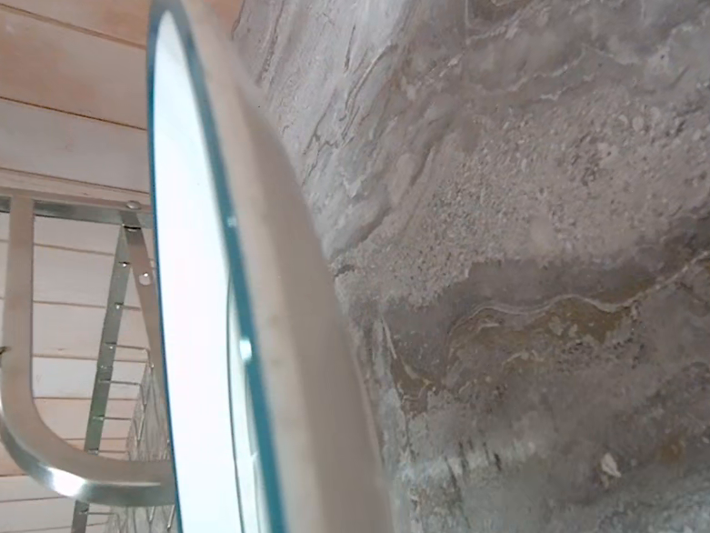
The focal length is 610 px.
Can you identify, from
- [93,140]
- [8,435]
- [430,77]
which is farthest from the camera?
[93,140]

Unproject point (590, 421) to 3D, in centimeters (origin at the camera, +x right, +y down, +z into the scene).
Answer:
(7.1, 4.4, 18.2)

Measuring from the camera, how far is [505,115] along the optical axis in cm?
22.5

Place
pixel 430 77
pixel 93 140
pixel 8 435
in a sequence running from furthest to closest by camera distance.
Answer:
pixel 93 140 > pixel 430 77 > pixel 8 435

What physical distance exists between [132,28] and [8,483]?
1.948 ft

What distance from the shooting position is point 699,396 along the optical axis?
0.505ft

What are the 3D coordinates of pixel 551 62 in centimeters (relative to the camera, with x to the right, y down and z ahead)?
(6.7, -6.6, 20.7)

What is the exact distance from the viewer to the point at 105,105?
56.0 cm

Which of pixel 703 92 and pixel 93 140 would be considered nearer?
pixel 703 92

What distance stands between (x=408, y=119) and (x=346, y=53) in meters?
0.08

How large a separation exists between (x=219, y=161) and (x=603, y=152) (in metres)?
0.14

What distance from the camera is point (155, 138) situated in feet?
0.54

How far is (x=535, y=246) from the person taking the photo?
208 millimetres

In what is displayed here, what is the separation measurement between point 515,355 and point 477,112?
91 mm

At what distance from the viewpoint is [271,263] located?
0.241ft

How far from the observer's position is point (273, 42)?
0.44 metres

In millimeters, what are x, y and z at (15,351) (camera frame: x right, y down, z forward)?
(-145, 34, 269)

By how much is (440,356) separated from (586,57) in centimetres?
11.8

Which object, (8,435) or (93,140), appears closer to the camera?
(8,435)

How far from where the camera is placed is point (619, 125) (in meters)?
0.18

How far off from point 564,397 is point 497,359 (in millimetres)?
32

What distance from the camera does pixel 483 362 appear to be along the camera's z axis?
0.741ft
